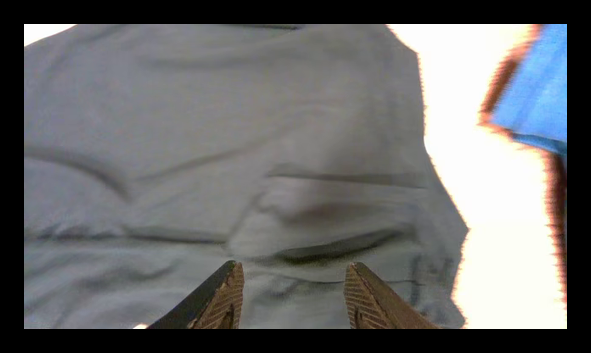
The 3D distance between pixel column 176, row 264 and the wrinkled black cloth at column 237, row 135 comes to 150 mm.
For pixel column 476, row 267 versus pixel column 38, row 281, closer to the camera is pixel column 476, row 267.
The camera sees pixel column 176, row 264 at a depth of 288 mm.
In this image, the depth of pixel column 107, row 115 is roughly 296 mm.
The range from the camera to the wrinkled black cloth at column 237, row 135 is 278 mm.
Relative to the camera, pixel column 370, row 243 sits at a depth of 263 mm.
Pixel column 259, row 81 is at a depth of 275 mm.
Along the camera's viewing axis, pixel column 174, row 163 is 287 mm out.
